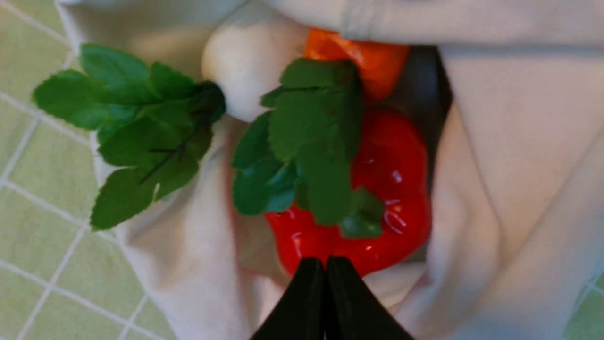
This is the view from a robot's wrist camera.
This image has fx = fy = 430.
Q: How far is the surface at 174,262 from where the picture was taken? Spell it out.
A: eight inches
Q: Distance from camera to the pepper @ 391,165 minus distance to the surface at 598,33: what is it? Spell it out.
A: two inches
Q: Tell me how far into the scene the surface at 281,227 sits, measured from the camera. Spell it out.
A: seven inches
